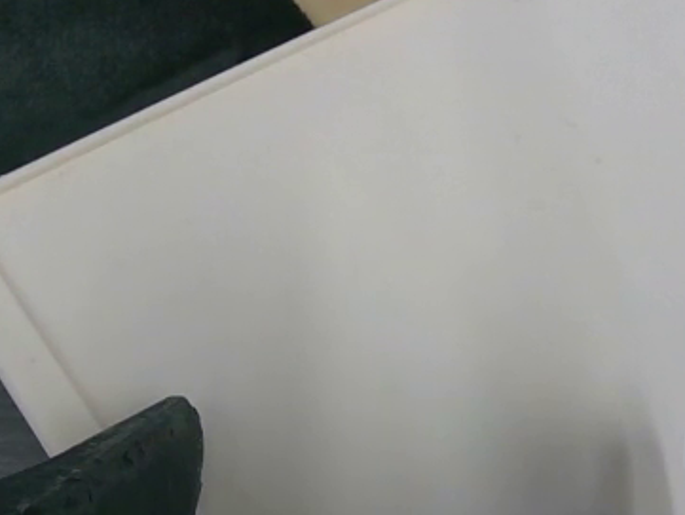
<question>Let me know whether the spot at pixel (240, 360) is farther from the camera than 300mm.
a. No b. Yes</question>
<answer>a</answer>
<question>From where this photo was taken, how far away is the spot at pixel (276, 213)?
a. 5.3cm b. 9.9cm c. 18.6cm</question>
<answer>c</answer>
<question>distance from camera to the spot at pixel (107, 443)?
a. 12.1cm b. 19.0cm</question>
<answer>a</answer>
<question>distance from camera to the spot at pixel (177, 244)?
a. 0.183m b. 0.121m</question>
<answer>a</answer>
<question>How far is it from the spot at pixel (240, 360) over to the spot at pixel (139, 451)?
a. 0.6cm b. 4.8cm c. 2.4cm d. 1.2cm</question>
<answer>b</answer>
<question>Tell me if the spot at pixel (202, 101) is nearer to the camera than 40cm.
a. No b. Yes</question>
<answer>b</answer>
